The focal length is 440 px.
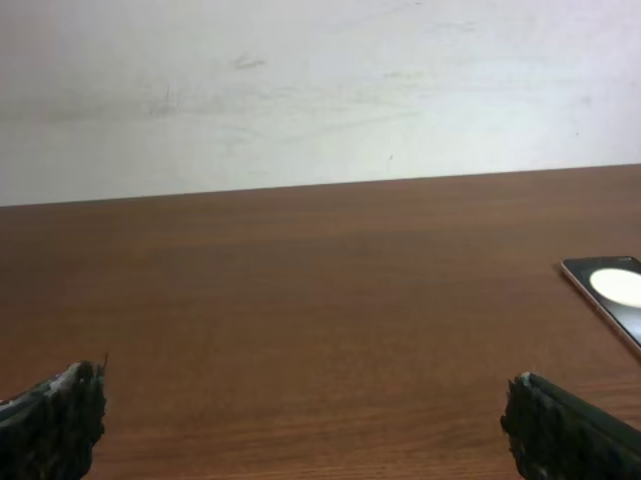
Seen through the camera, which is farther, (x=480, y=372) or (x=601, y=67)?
(x=601, y=67)

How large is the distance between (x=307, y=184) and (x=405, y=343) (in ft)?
1.11

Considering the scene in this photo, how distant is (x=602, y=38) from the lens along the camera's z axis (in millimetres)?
551

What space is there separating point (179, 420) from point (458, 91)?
1.673ft

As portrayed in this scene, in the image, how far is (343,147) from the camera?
1.983 feet

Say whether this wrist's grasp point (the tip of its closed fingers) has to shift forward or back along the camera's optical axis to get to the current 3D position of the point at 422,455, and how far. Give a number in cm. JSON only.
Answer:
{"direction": "forward", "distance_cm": 16.7}

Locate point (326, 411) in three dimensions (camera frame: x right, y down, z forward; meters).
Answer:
(0.004, 0.116, 0.292)

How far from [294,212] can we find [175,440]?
33.0 centimetres

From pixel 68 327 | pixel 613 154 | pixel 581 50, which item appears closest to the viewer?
pixel 68 327

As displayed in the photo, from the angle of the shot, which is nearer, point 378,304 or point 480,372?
point 480,372

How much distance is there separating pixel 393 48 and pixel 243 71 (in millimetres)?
190

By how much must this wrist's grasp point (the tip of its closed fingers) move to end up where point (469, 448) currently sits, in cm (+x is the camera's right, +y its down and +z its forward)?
(9.4, 9.4, 17.0)

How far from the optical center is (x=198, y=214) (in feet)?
1.85

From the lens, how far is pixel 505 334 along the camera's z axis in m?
0.35

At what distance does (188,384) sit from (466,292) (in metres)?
0.25

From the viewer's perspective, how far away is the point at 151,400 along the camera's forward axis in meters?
0.31

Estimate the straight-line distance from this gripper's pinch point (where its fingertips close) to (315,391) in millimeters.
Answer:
225

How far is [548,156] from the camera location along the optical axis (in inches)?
24.77

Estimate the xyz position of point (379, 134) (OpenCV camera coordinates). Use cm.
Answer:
(8.1, -14.6, 59.8)

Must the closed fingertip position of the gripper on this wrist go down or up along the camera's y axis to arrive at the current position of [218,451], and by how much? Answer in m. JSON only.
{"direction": "down", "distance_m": 0.099}

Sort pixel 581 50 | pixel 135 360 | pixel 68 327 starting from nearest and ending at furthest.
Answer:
pixel 135 360 → pixel 68 327 → pixel 581 50

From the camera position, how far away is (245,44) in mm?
531

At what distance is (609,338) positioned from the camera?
0.34 m

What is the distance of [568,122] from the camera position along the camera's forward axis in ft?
1.99

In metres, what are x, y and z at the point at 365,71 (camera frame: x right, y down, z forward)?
(0.057, -0.216, 0.555)

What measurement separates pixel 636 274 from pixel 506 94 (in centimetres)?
29.3
